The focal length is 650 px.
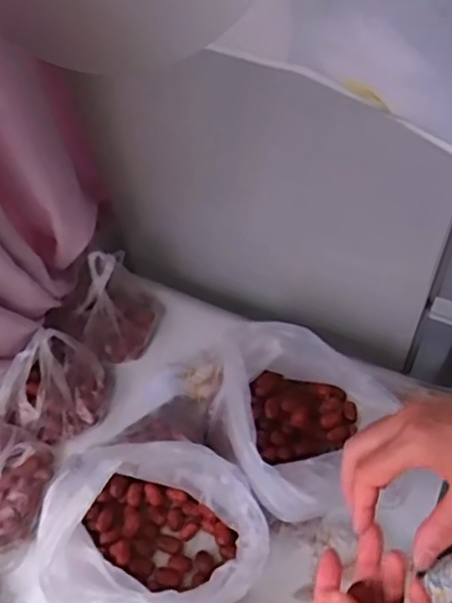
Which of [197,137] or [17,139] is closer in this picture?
[17,139]

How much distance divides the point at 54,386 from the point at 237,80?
440 millimetres

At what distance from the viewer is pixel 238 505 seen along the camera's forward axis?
0.755m

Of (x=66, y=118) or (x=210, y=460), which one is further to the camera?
(x=66, y=118)

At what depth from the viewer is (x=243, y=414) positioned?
2.470 ft

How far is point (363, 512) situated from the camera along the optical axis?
424mm

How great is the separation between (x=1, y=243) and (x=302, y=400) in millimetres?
429

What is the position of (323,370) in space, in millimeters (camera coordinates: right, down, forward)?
(122, 85, 819)

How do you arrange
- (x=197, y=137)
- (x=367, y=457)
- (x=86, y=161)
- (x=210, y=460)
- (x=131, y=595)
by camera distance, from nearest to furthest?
1. (x=367, y=457)
2. (x=131, y=595)
3. (x=210, y=460)
4. (x=197, y=137)
5. (x=86, y=161)

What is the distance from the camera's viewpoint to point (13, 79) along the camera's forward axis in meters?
0.642

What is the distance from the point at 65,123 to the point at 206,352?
1.246 ft

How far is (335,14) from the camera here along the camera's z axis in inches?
19.52

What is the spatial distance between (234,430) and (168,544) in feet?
0.550

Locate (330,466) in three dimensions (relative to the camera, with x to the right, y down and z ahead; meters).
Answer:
(0.114, 0.179, 0.723)

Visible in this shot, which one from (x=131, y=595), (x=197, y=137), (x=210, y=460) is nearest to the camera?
(x=131, y=595)

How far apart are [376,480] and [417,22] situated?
317 millimetres

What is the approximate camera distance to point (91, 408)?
0.874m

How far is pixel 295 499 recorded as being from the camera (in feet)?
2.308

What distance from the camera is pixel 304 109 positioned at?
773mm

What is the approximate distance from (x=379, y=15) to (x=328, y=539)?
595 millimetres

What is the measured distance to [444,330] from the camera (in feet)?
2.834

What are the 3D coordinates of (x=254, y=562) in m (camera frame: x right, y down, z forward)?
(0.030, 0.276, 0.711)

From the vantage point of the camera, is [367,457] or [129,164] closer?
[367,457]
